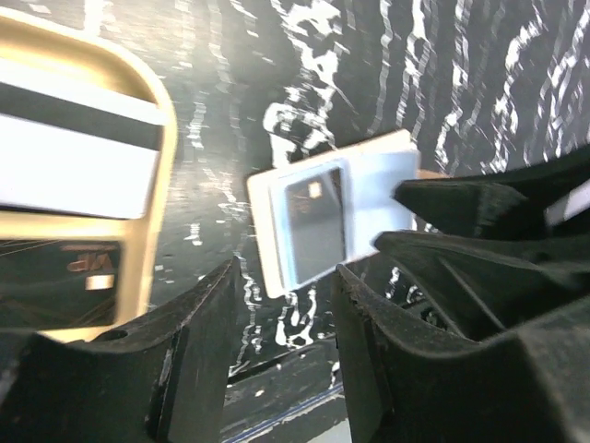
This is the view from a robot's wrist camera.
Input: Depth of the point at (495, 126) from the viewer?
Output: Around 0.394 meters.
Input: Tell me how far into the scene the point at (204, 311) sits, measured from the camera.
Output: Around 0.092 meters.
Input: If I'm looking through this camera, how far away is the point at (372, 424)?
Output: Around 0.076 meters.
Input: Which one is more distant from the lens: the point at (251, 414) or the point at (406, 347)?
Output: The point at (251, 414).
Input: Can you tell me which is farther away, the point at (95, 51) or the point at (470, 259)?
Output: The point at (470, 259).
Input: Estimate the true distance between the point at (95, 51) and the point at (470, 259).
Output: Around 0.199 meters.
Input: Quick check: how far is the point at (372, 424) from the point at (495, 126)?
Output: Around 0.409 meters.
